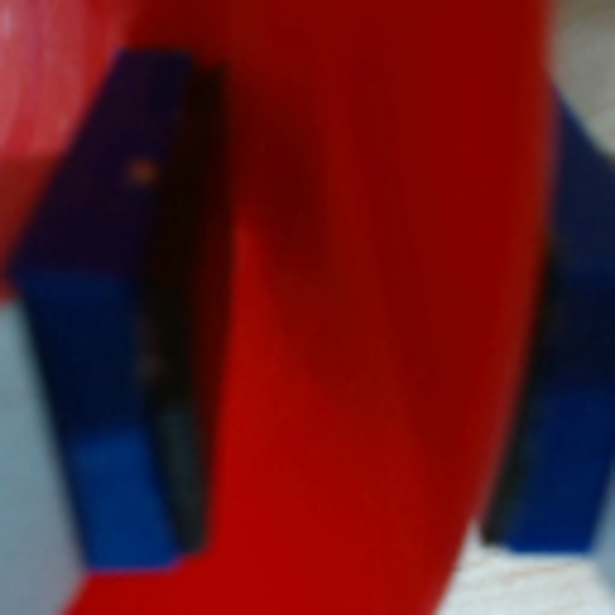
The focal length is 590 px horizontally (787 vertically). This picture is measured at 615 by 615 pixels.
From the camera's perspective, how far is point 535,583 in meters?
0.13

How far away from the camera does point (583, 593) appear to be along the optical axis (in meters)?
0.13

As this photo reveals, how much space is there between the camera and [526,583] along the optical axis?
0.13m
